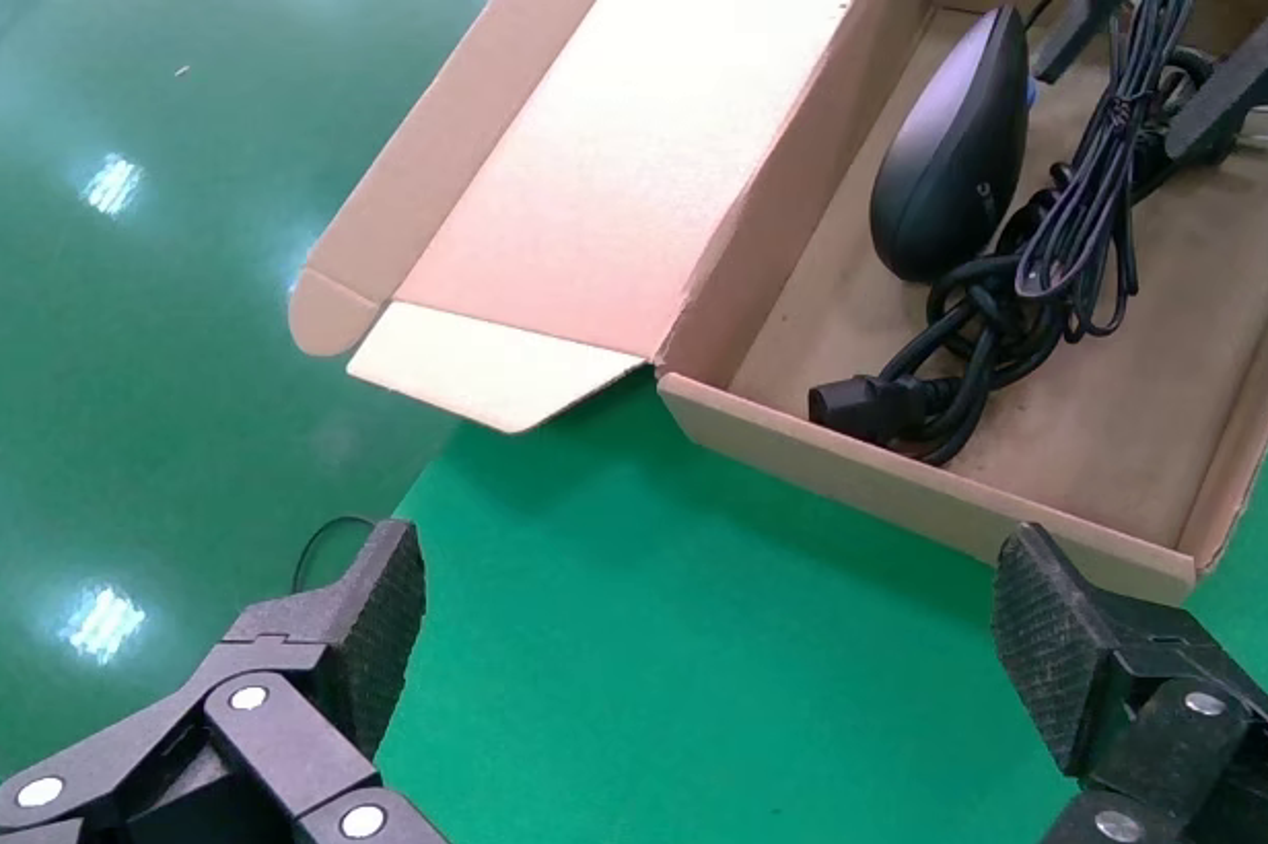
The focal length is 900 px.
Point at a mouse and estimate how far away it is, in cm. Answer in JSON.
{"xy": [947, 145], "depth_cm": 31.2}
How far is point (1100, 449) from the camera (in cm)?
31.2
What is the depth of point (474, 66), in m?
0.45
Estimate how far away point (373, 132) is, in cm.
45.9
